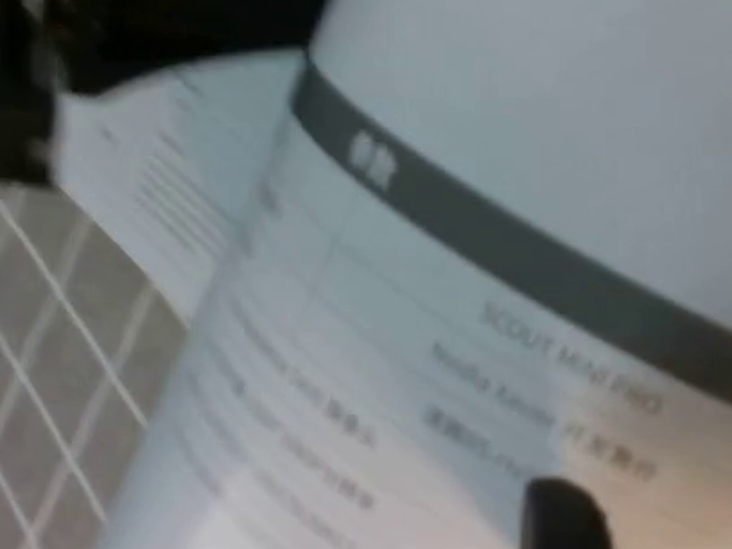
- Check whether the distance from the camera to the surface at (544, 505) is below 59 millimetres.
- No
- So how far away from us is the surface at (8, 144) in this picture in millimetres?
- 219 millimetres
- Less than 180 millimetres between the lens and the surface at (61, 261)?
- No
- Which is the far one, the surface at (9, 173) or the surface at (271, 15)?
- The surface at (271, 15)
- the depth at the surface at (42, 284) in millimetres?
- 431 millimetres
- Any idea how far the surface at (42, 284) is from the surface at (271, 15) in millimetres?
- 206 millimetres
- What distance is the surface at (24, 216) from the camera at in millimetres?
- 446 millimetres
